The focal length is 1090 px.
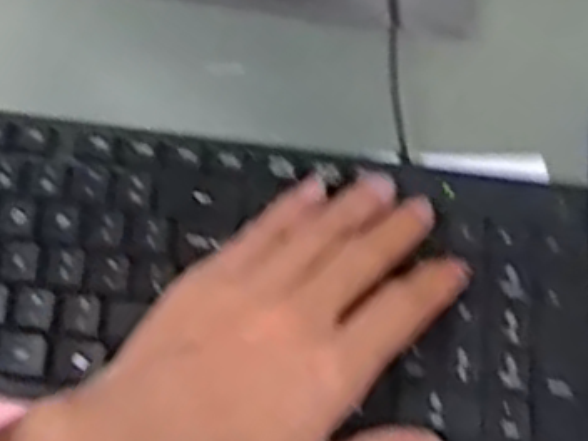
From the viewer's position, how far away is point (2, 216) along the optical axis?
17.62 inches

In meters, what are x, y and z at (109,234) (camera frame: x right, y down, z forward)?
(-0.078, 0.006, 0.450)

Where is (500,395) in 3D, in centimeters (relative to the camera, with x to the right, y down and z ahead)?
(8.0, 6.9, 44.8)

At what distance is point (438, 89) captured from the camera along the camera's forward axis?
1.774ft

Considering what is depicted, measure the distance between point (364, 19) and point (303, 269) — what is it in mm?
186

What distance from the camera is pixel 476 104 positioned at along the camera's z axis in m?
0.538

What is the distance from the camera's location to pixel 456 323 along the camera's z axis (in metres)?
0.457

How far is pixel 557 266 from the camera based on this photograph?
473mm

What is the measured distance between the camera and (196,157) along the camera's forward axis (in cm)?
47.0

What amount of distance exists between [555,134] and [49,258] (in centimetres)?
24.4

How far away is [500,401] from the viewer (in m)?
0.447

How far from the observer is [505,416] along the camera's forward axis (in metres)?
0.446

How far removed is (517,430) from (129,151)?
19.5 centimetres

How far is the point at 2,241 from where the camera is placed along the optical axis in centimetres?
44.3

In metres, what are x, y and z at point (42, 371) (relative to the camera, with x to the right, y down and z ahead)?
(-0.101, 0.061, 0.427)

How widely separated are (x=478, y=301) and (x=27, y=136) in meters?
0.204

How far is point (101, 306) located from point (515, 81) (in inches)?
9.30
